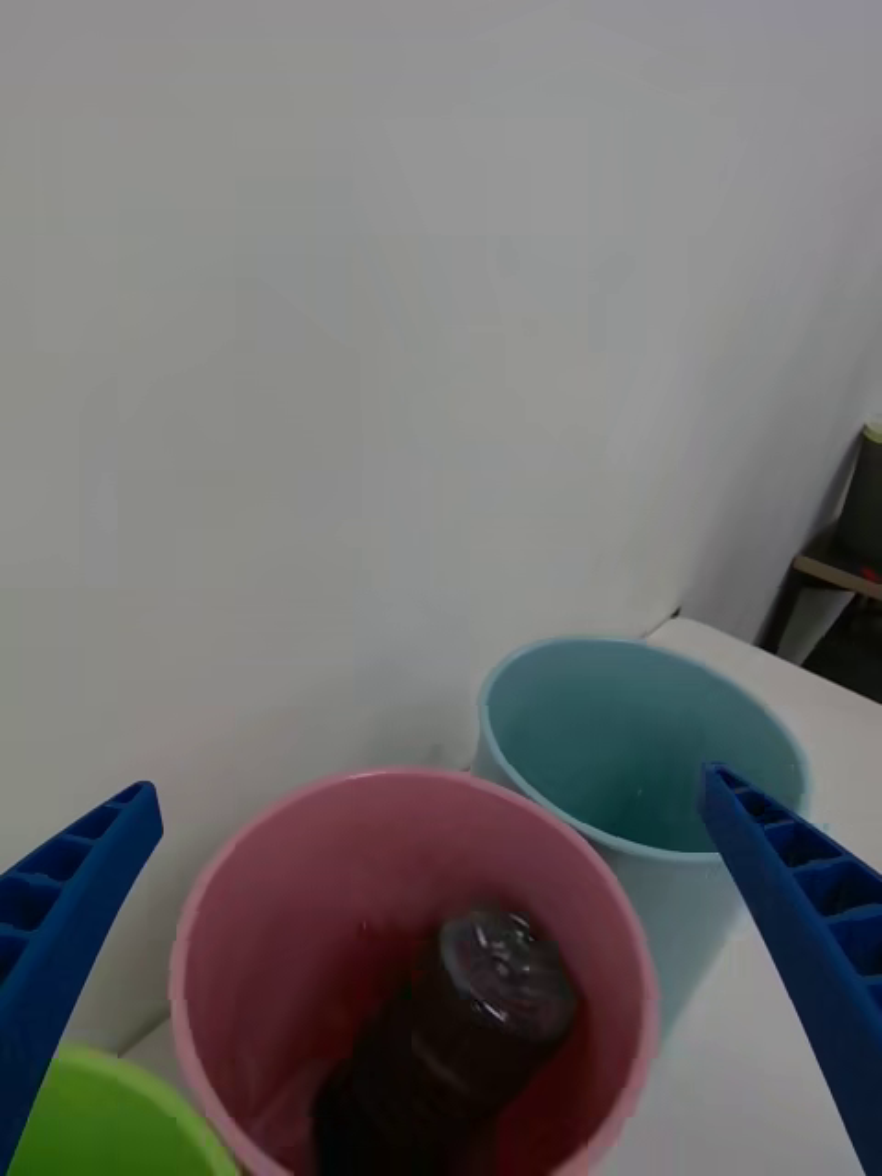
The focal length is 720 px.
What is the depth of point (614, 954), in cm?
26.8
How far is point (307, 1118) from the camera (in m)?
0.358
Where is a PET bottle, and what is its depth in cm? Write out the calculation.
Location: (458, 1031)
Edge pixels: (378, 1011), (506, 1107)
Size in pixels = sqrt((506 - 378)^2 + (1107 - 1011)^2) = 160 px
Physical size ≈ 6.7 cm
Depth = focal length * physical size / size in pixels = 720 * 6.7 / 160 = 30.1 cm
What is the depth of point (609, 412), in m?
0.574
